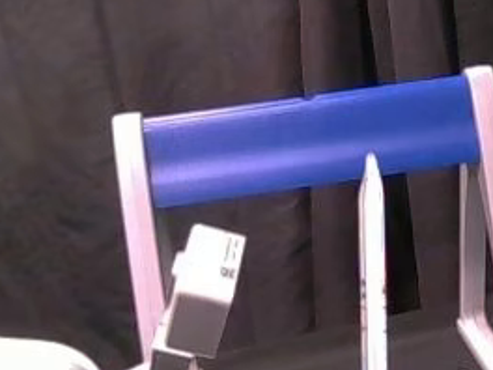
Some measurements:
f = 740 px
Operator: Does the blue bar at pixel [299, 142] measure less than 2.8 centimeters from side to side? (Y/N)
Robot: N.
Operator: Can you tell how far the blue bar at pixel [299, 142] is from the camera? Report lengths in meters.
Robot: 0.570
